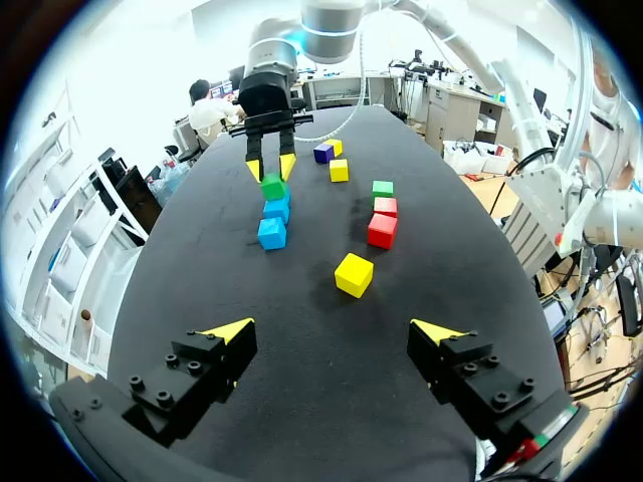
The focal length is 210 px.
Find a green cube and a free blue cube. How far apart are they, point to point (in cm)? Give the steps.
Green cube: at (273, 188), depth ≈ 28.9 cm
Free blue cube: at (271, 235), depth ≈ 26.5 cm
Difference in the image plane ≈ 7.0 cm
Depth difference = 28.9 - 26.5 = 2.4 cm
Total distance = √(difference in the image plane² + depth difference²) = √(7.0² + 2.4²) = 7.4 cm
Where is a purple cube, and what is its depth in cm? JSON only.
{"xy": [325, 153], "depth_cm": 39.8}
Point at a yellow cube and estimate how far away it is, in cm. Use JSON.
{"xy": [354, 273], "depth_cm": 21.3}
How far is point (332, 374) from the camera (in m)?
0.176
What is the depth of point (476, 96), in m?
1.269
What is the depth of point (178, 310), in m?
0.230
